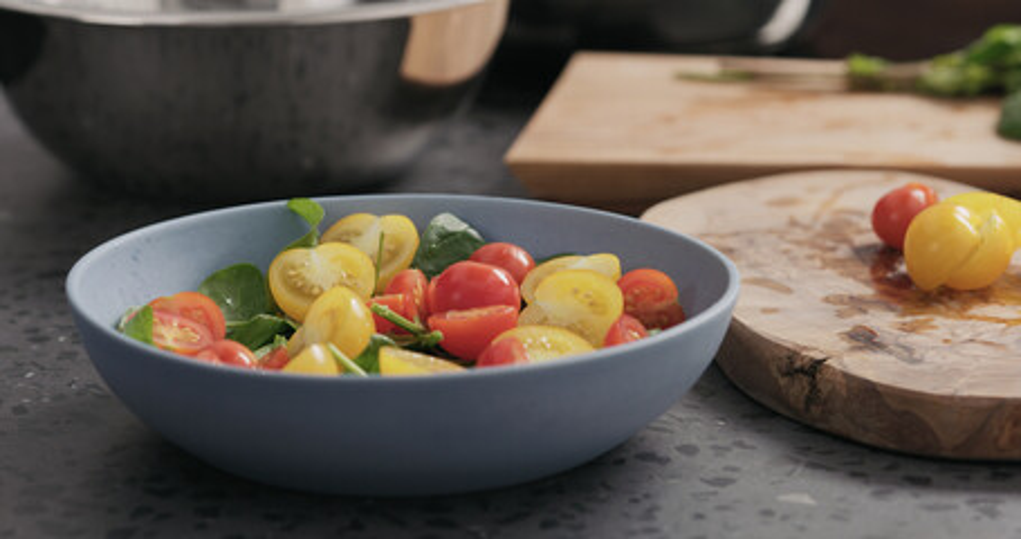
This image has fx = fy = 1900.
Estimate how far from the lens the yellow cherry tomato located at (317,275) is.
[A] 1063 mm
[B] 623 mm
[B] 623 mm

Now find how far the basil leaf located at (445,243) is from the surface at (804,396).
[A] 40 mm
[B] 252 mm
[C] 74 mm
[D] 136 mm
[D] 136 mm

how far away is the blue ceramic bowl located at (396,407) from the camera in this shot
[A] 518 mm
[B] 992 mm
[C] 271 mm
[A] 518 mm

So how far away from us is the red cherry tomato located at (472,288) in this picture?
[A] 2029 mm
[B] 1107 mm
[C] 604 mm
[C] 604 mm

